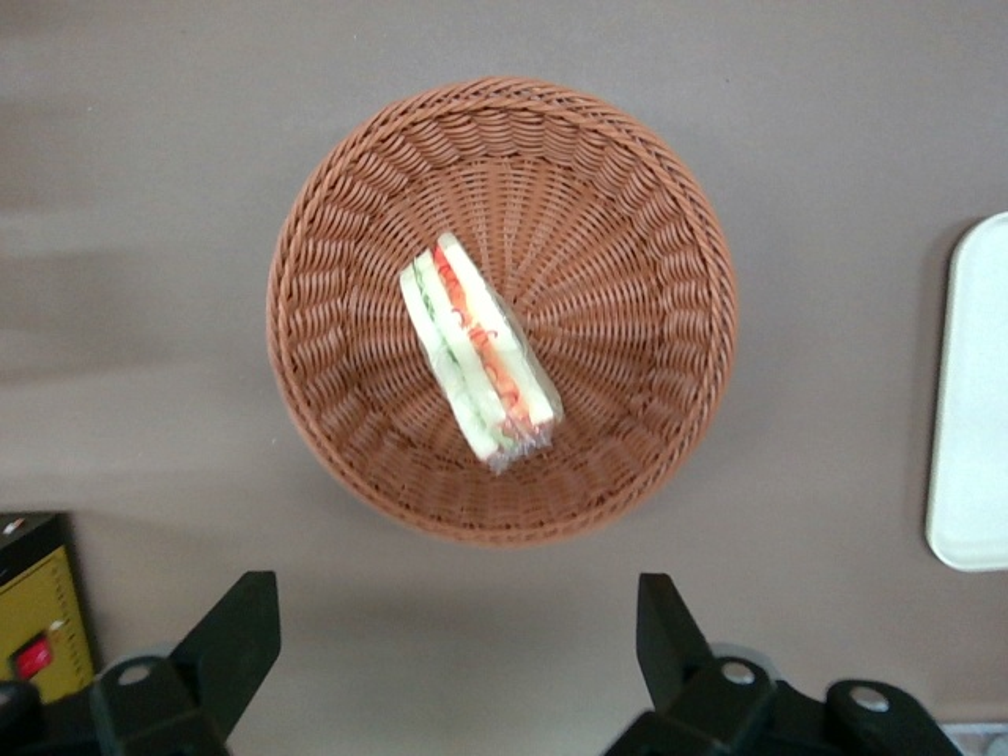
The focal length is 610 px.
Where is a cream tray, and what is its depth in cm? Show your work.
Position in the image: (972, 410)
Endpoints: (966, 233), (966, 570)
Size in the image = 570 - 233 = 337 px
True size ≈ 25.5 cm
Depth = focal length * true size / size in the image = 610 * 25.5 / 337 = 46.2 cm
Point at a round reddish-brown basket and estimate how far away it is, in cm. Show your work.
Position in the image: (348, 203)
Endpoints: (292, 211), (713, 412)
Size in the image = sqrt((713 - 292)^2 + (412 - 211)^2) = 467 px
True size ≈ 28.7 cm
Depth = focal length * true size / size in the image = 610 * 28.7 / 467 = 37.5 cm
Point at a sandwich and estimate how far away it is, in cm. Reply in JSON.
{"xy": [476, 356], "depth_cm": 34.2}
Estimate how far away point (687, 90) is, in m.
0.396
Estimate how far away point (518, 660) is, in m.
0.500
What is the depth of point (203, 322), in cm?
43.6
